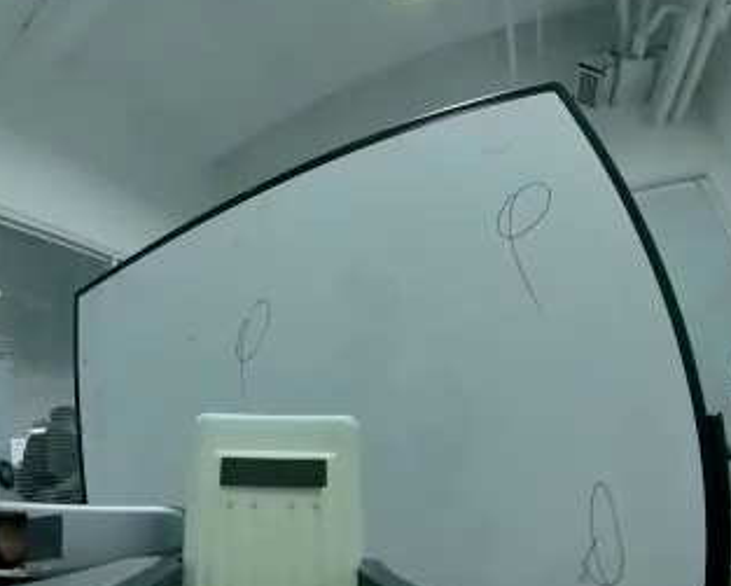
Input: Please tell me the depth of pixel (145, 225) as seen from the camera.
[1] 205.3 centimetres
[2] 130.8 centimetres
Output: [1] 205.3 centimetres
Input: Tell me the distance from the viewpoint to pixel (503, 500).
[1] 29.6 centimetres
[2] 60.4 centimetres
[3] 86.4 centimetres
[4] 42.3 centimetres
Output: [4] 42.3 centimetres
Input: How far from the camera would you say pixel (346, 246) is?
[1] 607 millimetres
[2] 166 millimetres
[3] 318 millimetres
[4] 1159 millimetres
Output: [1] 607 millimetres
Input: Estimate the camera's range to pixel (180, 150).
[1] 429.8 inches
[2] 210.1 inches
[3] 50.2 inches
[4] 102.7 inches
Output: [4] 102.7 inches
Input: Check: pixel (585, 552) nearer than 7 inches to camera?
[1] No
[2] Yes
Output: [1] No
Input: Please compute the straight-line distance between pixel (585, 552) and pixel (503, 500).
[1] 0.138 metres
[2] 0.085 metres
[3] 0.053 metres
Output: [1] 0.138 metres
